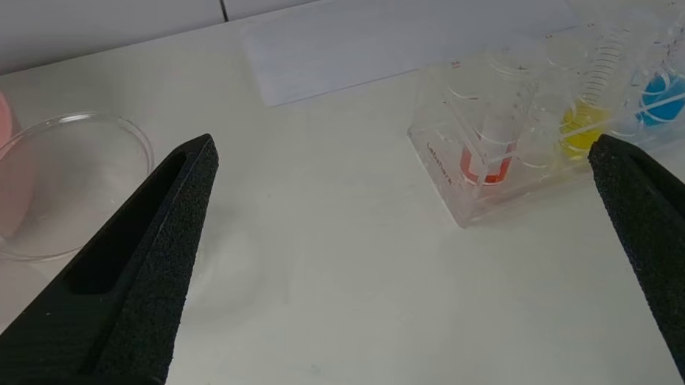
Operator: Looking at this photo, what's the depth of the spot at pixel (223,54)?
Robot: Around 41.0cm.
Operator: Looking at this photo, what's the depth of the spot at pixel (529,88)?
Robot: Around 28.1cm.
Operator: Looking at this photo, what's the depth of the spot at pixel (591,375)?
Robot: Around 27.7cm.
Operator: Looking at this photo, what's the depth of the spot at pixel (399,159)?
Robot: Around 35.2cm.
